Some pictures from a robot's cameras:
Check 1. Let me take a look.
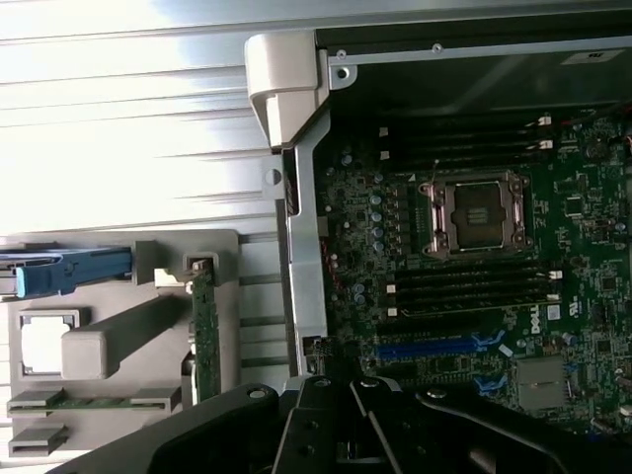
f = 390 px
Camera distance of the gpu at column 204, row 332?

12.0 in.

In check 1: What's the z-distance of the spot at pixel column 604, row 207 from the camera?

13.9 in.

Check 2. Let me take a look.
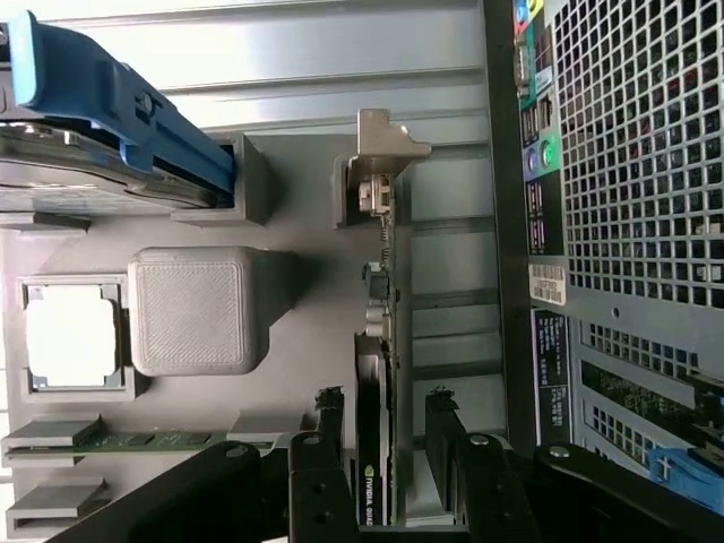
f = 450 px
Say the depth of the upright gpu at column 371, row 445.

6.5 in.

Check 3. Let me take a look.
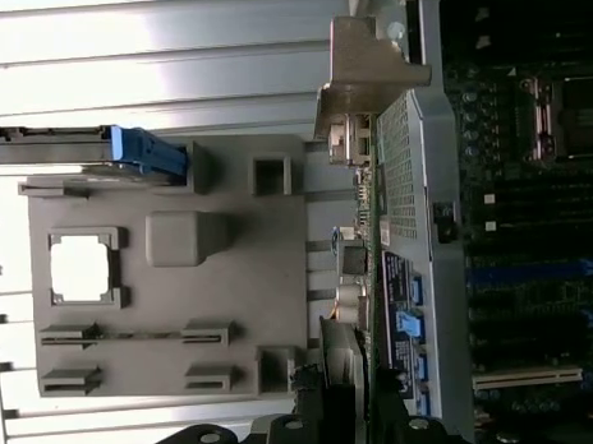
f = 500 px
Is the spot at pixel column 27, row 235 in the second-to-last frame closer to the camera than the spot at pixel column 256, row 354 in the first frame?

Yes.

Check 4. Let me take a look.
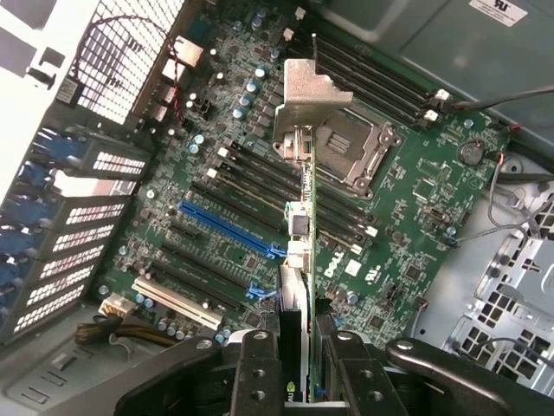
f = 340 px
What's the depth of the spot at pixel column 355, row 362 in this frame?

3.6 in.

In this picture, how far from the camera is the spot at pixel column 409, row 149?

12.4 in.

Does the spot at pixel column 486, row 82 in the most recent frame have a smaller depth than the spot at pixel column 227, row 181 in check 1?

Yes.

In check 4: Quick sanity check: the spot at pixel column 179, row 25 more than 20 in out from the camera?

No.

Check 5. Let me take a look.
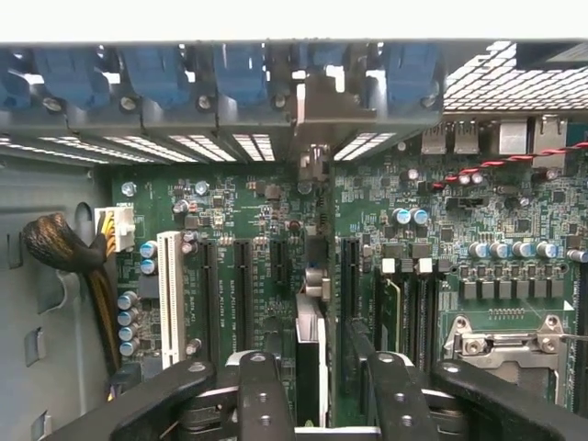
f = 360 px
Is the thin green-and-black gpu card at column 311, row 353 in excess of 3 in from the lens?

Yes.

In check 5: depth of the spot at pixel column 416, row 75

3.5 in.

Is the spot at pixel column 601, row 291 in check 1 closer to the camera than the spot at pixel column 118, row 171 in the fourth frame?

No.

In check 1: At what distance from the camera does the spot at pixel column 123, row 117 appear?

14.4 in.

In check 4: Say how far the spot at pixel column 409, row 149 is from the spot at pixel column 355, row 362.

10.3 in.

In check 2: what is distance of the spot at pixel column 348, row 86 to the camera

9.3 in.

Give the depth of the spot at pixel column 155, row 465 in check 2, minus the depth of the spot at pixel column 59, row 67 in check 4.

3.2 in.

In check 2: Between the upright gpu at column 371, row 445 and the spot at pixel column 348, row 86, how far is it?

7.1 in.

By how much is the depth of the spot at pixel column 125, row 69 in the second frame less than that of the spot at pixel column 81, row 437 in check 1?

10.6 in.

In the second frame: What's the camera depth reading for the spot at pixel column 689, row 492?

4.6 in.

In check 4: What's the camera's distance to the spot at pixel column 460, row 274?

13.4 in.

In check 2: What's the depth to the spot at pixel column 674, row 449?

4.9 in.

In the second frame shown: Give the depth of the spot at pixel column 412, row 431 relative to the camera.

9.6 in.

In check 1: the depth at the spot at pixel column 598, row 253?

14.0 in.

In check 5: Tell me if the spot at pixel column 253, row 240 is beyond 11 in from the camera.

No.

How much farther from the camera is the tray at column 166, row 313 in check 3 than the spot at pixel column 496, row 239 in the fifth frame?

7.5 in.

